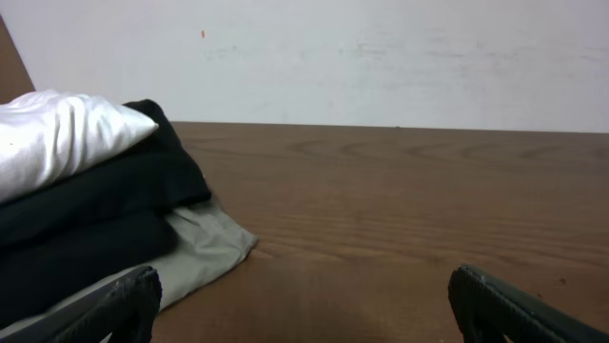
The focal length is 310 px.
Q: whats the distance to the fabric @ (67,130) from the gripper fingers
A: The fabric @ (67,130) lies roughly 9.2 in from the fingertips.
